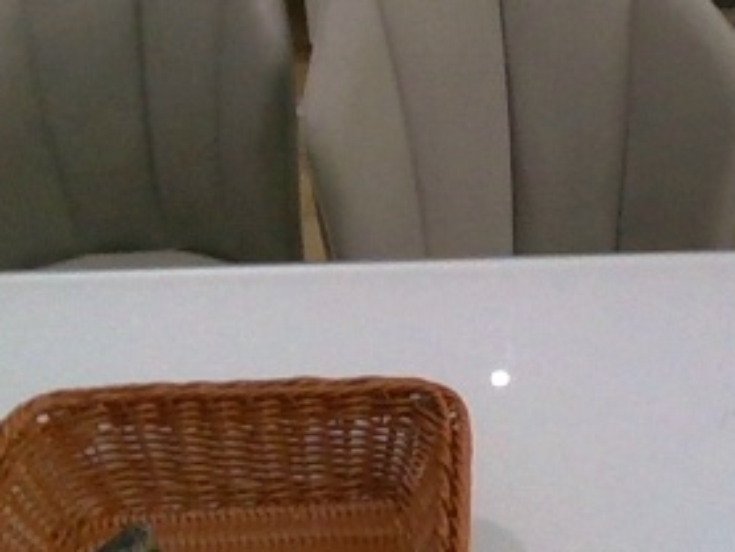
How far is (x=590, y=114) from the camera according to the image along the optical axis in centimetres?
101.8

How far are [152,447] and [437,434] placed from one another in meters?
0.16

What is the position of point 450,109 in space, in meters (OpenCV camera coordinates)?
(0.082, -0.160, 1.023)

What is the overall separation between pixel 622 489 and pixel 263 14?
72.2 centimetres

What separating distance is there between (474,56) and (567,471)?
0.53 m

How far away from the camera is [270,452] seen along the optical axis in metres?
0.57

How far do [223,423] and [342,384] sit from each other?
0.220ft

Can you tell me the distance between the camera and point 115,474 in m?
0.59

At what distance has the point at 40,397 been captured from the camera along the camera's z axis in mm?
585

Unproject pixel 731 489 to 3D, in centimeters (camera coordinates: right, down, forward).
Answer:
(20.9, 12.3, 58.1)

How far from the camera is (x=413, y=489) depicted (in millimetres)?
556

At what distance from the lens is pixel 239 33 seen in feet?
3.77

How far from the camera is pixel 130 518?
578mm

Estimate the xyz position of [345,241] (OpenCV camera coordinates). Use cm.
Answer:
(-1.8, -3.1, 97.8)

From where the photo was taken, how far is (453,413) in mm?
533

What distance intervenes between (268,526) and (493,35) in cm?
60.5

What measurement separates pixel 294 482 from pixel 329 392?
0.180 feet

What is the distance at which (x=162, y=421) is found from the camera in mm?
580
